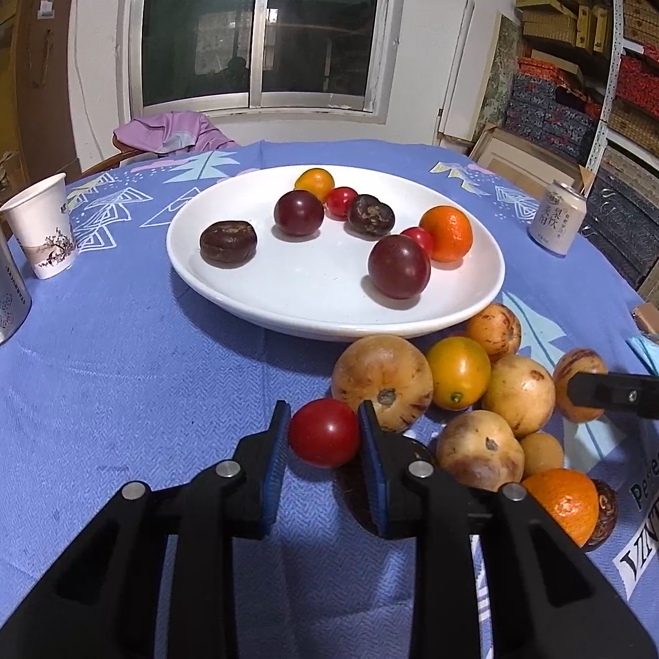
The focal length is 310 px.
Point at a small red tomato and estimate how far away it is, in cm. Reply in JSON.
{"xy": [323, 431], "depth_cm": 10.8}
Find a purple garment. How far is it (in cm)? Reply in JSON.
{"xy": [165, 134], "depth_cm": 77.5}
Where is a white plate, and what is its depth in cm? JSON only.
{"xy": [312, 289], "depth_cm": 20.2}
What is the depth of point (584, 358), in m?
0.129
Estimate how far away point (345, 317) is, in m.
0.186
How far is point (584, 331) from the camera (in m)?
0.216
